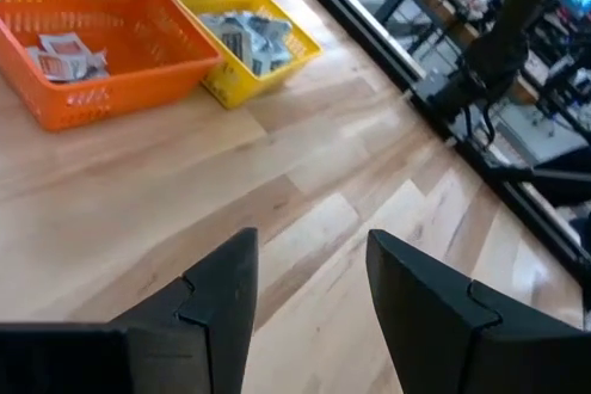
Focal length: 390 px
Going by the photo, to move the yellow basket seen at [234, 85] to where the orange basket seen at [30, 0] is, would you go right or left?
Left
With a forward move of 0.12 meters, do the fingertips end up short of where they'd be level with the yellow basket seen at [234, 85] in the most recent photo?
Yes
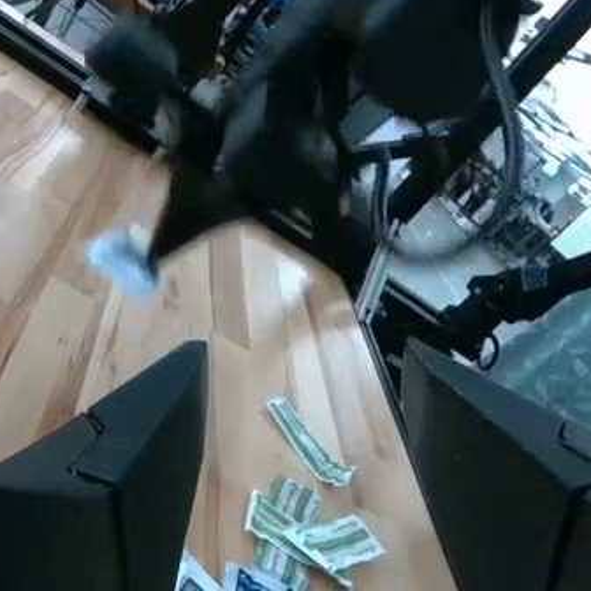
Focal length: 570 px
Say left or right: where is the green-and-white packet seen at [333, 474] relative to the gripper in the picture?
Right
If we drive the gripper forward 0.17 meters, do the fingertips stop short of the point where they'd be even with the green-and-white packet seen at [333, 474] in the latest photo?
Yes
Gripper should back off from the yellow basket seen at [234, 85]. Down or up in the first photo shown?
Down
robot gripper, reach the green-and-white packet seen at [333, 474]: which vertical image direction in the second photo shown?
Down
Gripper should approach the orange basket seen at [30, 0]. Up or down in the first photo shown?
Up
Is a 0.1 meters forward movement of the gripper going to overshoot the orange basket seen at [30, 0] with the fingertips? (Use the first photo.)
No
